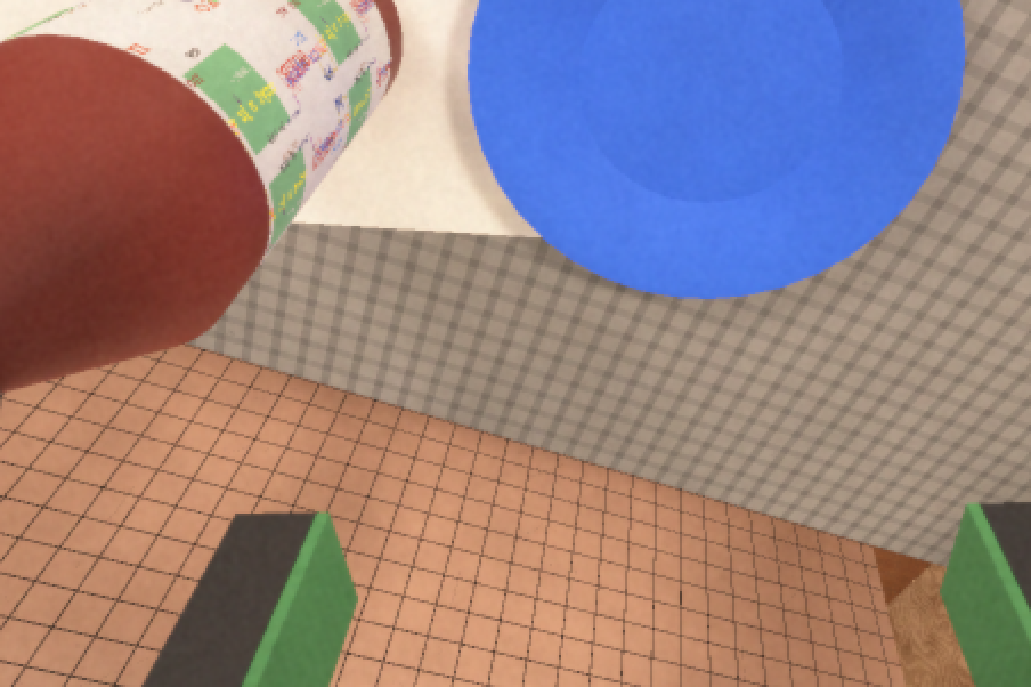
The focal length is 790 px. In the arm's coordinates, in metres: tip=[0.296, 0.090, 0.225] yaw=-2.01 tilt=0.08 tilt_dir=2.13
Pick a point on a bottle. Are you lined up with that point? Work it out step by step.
Bottle: pixel (124, 167)
Going straight down, the gripper lands at: (662, 88)
Offset right in the picture ≈ -0.099 m
Offset up in the picture ≈ 0.039 m (as if seen from straight overhead; perspective puts the point's pixel below the landing spot)
Picture right, in the arm's axes = (cos(yaw), sin(yaw)) = (cos(-2.01), sin(-2.01)) = (-0.425, -0.905)
Picture up, in the arm's axes = (-sin(yaw), cos(yaw)) = (0.905, -0.425)
Move = offset right × picture right + offset up × picture up = -0.099 × (-0.425, -0.905) + 0.039 × (0.905, -0.425) = (0.077, 0.073) m
Goal = tip + move = (0.296, 0.090) + (0.077, 0.073) = (0.373, 0.163) m
Distance to move = √(0.077² + 0.073²) = 0.106 m
Lined up (within 0.02 m)? 0.106 ≥ 0.02, so no
